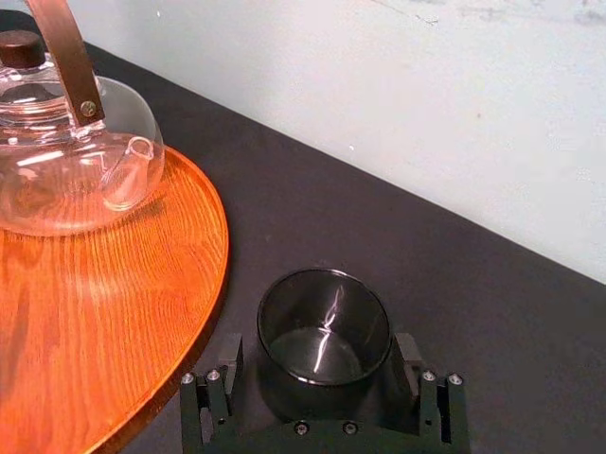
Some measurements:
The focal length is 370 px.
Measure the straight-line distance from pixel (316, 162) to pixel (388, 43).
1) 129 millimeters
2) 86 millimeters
1
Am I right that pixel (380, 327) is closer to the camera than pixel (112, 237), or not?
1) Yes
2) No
1
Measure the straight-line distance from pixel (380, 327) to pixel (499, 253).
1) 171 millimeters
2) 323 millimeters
1
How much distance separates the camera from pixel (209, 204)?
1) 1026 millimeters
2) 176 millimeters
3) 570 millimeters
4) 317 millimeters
4
